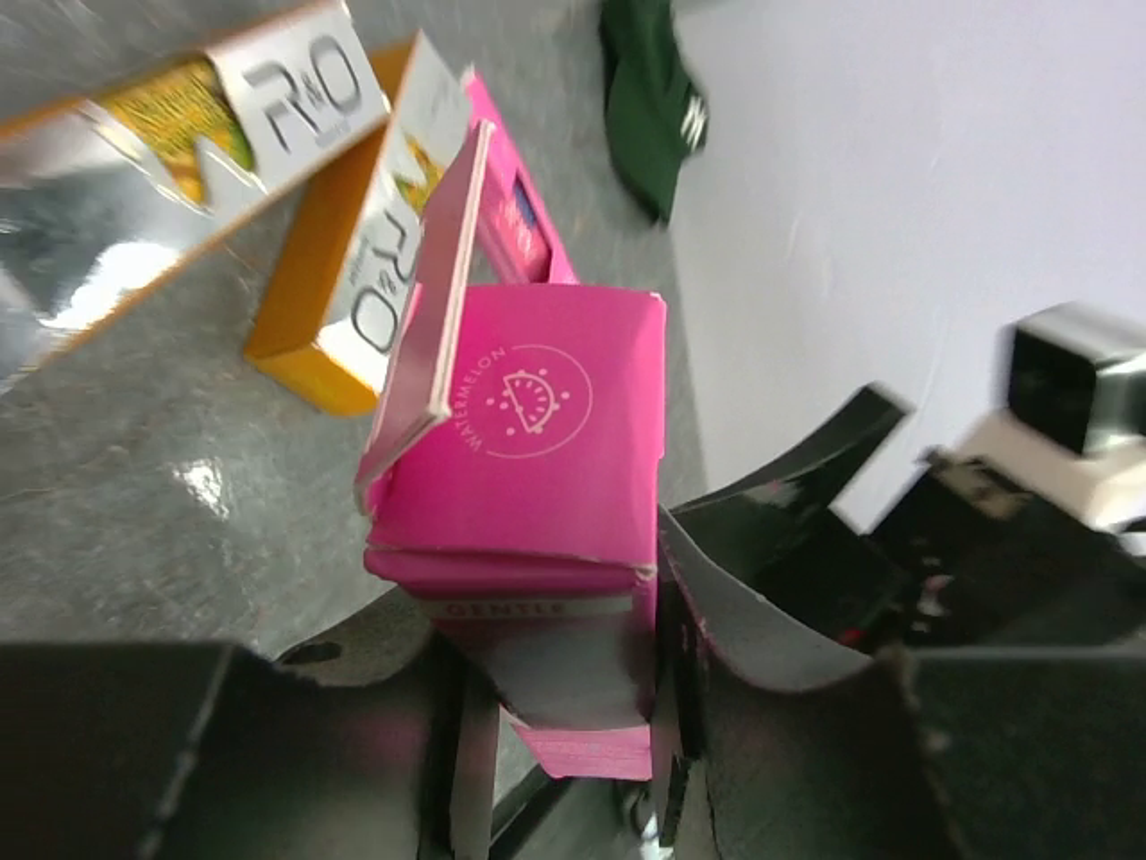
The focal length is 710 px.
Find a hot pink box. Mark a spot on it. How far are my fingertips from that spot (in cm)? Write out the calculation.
Where the fingertips would meet: at (575, 521), depth: about 14.9 cm
Hot pink box: at (514, 520), depth: about 7.4 cm
Ahead = object depth - fingertip depth = 7.4 - 14.9 = -7.5 cm
Right of the fingertips: about -0.6 cm
Down from the fingertips: about -0.9 cm
Total distance = sqrt(ahead^2 + right^2 + down^2) = sqrt((-7.5)^2 + (-0.6)^2 + (-0.9)^2) = 7.6 cm
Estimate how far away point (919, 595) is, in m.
0.257
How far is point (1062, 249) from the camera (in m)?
0.701
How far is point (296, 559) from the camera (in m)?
0.289
